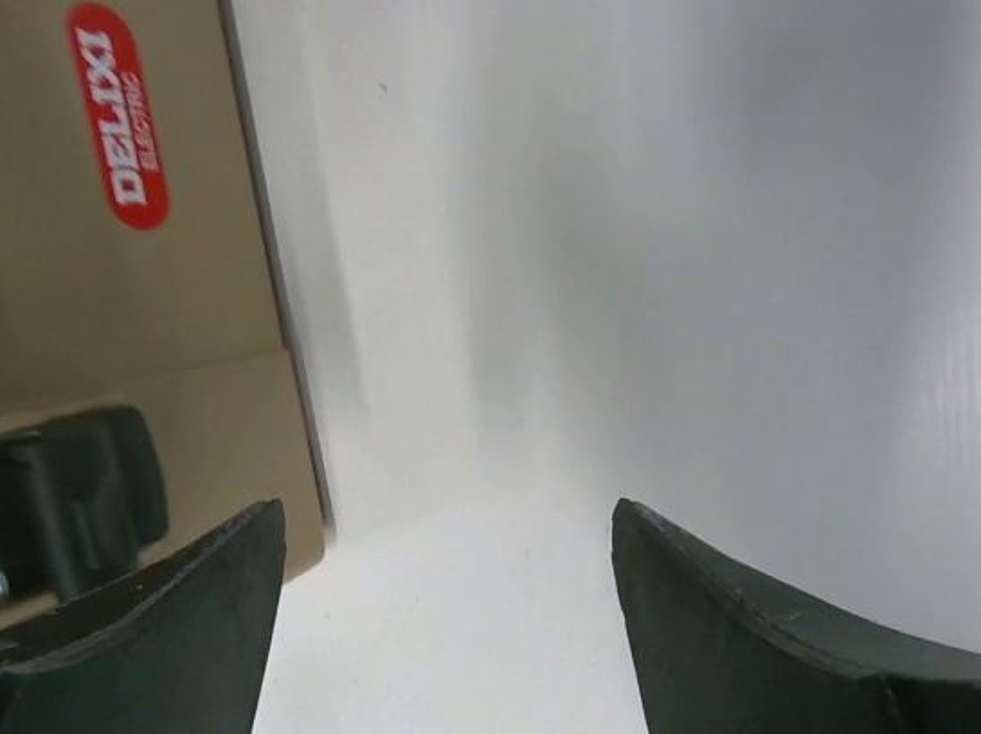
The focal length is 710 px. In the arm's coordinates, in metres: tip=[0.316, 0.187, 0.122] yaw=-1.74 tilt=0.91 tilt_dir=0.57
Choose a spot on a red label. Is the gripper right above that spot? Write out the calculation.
Red label: pixel (103, 40)
Going straight down, the gripper lands at: (662, 423)
Gap right in the image ≈ -0.185 m
Gap up in the image ≈ 0.129 m
Image right, in the arm's axes = (cos(yaw), sin(yaw)) = (cos(-1.74), sin(-1.74)) = (-0.168, -0.986)
Image up, in the arm's axes = (-sin(yaw), cos(yaw)) = (0.986, -0.168)
Move = gap right × image right + gap up × image up = -0.185 × (-0.168, -0.986) + 0.129 × (0.986, -0.168) = (0.158, 0.161) m
New position = tip + move = (0.316, 0.187) + (0.158, 0.161) = (0.474, 0.348) m
Distance to move = √(0.158² + 0.161²) = 0.226 m
Lined up (within 0.02 m)? 0.226 ≥ 0.02, so no
